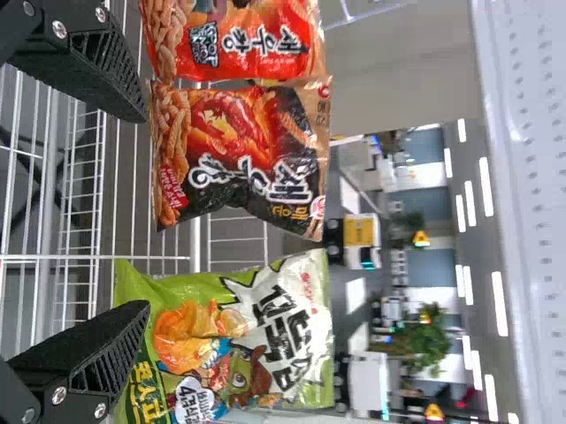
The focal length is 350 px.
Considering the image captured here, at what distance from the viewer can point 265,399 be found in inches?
12.85

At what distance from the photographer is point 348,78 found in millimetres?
1538

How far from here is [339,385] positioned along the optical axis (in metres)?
4.36

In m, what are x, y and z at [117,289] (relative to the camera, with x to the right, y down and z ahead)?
(-0.156, 0.073, 0.318)

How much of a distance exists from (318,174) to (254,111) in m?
0.09

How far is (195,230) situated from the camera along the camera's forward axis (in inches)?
17.41

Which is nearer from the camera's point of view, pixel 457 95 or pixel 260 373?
pixel 260 373

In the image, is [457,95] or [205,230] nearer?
[205,230]

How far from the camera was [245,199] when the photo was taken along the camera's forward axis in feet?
1.24

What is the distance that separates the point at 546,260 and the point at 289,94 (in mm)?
285

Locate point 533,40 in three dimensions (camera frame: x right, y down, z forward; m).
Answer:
(0.244, -0.168, 0.341)

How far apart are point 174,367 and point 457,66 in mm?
1587

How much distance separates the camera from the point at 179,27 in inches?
14.93

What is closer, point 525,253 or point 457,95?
point 525,253

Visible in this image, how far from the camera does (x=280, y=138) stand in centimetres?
35.4

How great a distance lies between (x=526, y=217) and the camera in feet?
1.06

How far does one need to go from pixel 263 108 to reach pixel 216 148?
64mm
